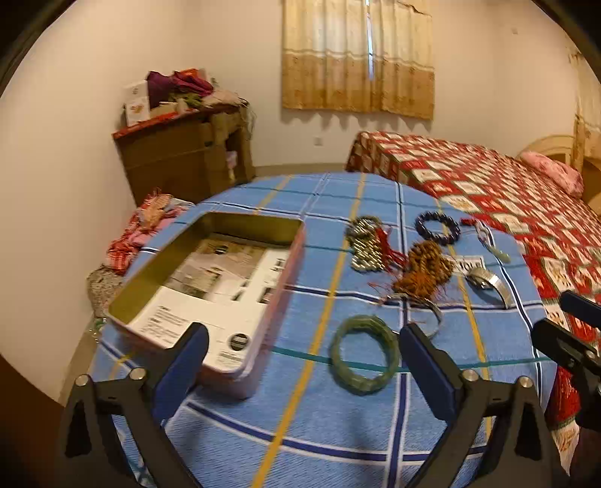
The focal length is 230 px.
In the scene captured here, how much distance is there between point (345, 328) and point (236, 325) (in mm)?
100

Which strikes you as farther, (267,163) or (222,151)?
(267,163)

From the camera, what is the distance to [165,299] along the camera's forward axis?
22.4 cm

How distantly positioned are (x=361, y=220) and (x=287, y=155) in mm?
2086

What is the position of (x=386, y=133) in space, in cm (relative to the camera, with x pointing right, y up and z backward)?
(50.4, 76.0, -118.3)

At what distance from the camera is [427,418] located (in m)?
0.121

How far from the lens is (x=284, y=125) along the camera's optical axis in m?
1.953

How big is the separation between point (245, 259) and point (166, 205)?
1066mm

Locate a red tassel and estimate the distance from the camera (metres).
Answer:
[385, 249], 0.270 metres

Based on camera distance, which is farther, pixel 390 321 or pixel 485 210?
pixel 485 210

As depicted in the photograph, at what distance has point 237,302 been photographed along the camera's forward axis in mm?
228

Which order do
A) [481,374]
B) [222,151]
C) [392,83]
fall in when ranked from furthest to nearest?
1. [392,83]
2. [222,151]
3. [481,374]

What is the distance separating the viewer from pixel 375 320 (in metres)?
0.196

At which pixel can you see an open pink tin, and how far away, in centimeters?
(210, 297), 23.3 centimeters

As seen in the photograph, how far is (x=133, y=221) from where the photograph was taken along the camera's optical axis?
3.379 ft

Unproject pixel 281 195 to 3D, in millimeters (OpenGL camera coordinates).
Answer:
(-41, 120, -426)

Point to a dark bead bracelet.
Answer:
(437, 228)

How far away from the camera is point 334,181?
46.7 centimetres

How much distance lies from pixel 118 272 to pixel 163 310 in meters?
0.980

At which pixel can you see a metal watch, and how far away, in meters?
[488, 283], 0.208 meters

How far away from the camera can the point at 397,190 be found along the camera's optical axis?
426 millimetres

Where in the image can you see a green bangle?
(363, 355)
